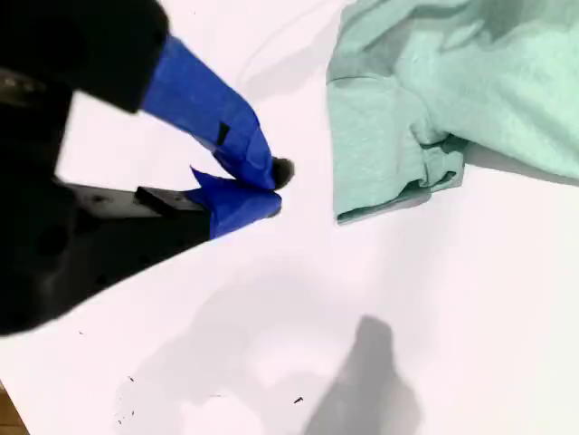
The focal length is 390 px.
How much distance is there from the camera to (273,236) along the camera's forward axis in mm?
218

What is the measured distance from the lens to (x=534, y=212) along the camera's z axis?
0.477 ft

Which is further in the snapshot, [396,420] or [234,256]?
[234,256]

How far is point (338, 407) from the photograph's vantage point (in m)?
0.165

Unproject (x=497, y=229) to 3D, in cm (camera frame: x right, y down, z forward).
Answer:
(7.1, 0.8, 15.0)

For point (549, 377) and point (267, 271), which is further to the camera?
point (267, 271)

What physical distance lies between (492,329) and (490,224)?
0.043 metres

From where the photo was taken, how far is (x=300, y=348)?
184 mm

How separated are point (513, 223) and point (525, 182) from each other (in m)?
0.018

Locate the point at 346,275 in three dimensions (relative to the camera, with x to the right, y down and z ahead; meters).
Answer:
(0.017, 0.034, 0.181)

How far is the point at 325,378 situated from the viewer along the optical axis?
0.172 meters

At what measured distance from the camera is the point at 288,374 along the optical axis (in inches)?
7.23

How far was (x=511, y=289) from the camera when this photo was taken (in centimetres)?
14.1

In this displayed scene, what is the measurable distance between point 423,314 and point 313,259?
6.2cm

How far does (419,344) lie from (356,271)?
0.139 ft

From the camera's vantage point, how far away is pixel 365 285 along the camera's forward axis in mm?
174
